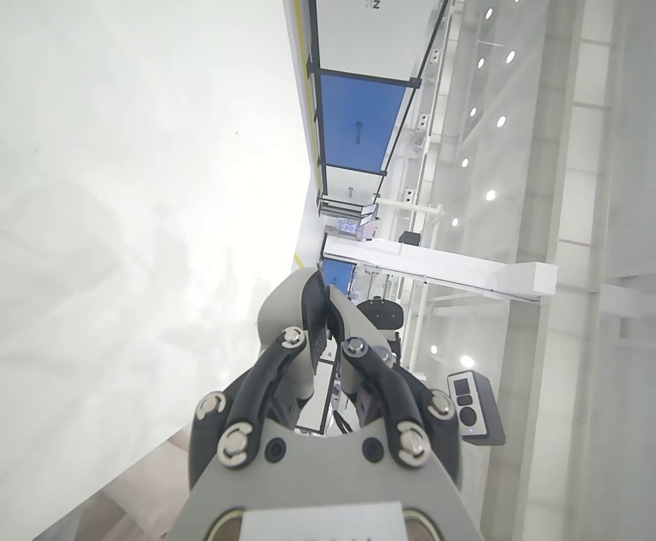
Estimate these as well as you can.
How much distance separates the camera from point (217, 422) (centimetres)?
Seen from the camera, point (217, 422) lies at a depth of 7.3 centimetres.
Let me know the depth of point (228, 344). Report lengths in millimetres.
Along the camera's viewing axis, point (228, 344) is 370 millimetres out.
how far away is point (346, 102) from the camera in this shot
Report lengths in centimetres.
The camera is separated from point (346, 102) by 218.6 centimetres.
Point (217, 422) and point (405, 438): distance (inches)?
Point (405, 438) lies at a distance from point (217, 422) of about 2.2 inches.
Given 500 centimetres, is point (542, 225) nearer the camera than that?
yes
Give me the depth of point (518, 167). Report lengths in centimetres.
The distance from the camera to point (518, 167) is 369.8 centimetres.
